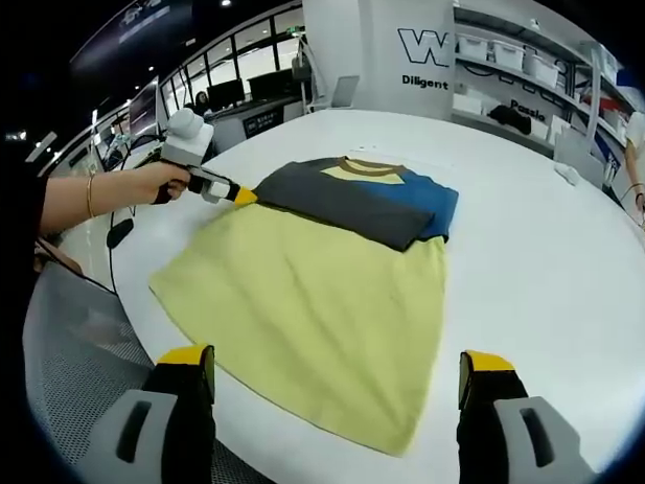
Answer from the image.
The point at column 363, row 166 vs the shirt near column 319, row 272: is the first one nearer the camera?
No.

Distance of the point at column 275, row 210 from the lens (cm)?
33.9 centimetres.

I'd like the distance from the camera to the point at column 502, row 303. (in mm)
174 millimetres.

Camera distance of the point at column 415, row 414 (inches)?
4.7 inches.

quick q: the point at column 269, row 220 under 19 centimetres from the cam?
No.

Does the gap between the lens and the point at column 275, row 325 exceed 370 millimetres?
No.

